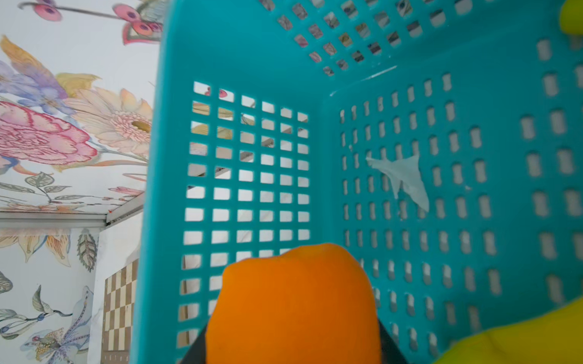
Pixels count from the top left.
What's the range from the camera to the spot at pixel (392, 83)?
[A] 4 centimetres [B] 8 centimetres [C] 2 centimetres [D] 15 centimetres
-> [D]
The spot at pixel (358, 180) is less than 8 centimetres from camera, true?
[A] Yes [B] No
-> [B]
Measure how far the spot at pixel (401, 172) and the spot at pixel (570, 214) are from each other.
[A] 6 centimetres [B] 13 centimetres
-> [A]
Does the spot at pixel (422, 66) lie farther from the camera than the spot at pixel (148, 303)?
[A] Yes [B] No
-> [A]
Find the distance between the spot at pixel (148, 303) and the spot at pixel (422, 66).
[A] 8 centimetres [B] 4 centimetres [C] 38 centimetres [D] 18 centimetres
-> [D]
